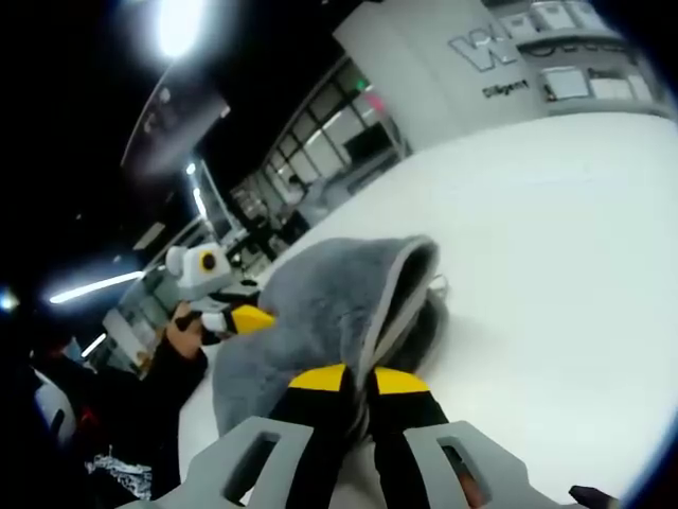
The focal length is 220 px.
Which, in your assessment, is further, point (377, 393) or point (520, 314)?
point (520, 314)

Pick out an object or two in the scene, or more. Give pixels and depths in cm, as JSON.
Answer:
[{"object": "towel", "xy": [318, 297], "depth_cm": 14.5}]

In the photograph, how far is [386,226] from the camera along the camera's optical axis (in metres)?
0.374

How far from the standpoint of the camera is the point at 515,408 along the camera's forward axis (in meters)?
0.074

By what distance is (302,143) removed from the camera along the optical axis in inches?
173.11

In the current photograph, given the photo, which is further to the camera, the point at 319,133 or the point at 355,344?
the point at 319,133

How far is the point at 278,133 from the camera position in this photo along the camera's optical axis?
4263mm

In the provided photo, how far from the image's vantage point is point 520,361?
9.3 cm

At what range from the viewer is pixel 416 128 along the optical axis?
220.5 centimetres

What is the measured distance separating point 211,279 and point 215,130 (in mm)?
479

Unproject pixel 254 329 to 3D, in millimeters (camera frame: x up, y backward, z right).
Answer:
(-62, -197, -96)

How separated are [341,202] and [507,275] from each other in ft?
7.319

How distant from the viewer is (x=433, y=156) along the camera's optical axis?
68.7cm

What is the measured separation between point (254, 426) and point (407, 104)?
9.240ft

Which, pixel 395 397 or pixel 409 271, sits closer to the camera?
pixel 395 397

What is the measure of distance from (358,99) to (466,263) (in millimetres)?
3851

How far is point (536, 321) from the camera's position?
103 mm

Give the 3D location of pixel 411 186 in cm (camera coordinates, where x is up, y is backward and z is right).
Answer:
(18.8, -50.2, 13.8)
